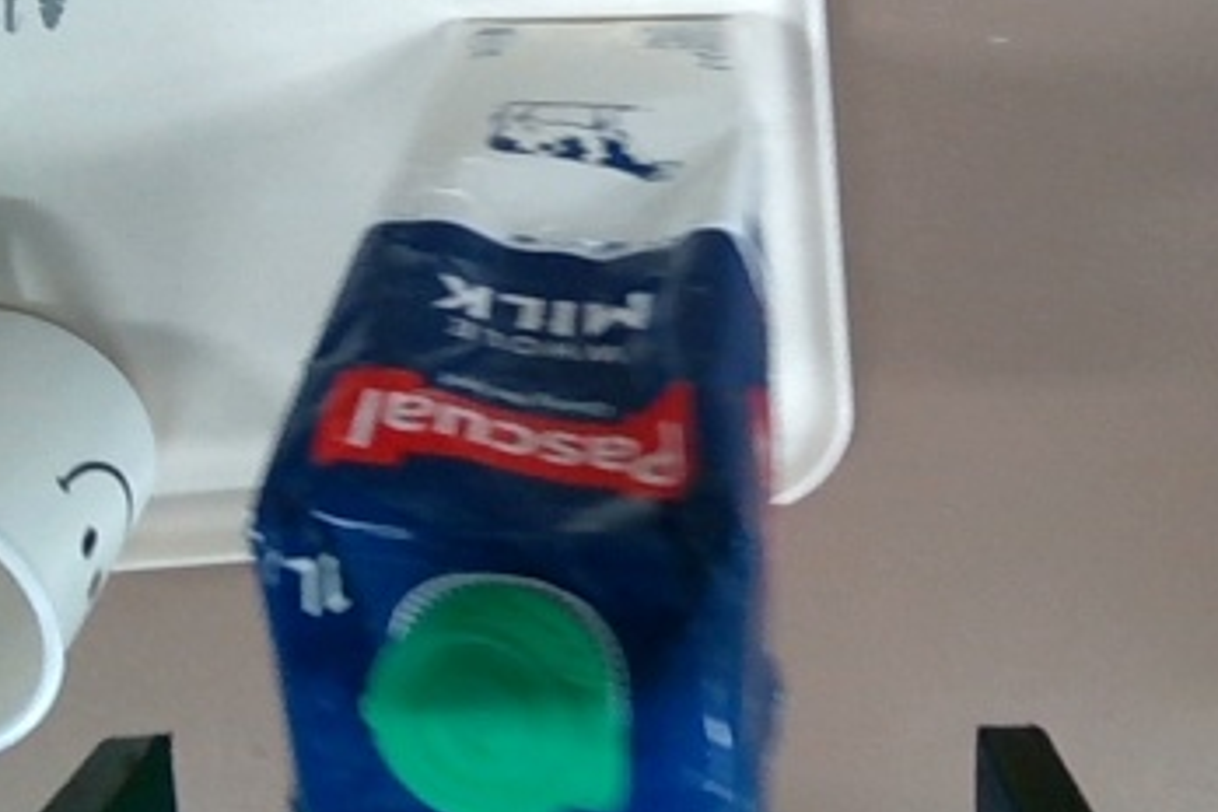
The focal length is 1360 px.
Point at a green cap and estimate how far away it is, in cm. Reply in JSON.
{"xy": [498, 680], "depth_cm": 17.4}
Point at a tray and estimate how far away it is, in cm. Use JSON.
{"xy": [110, 50], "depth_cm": 34.8}
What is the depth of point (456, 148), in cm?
27.3
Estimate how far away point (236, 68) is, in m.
0.350
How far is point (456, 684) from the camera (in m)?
0.174
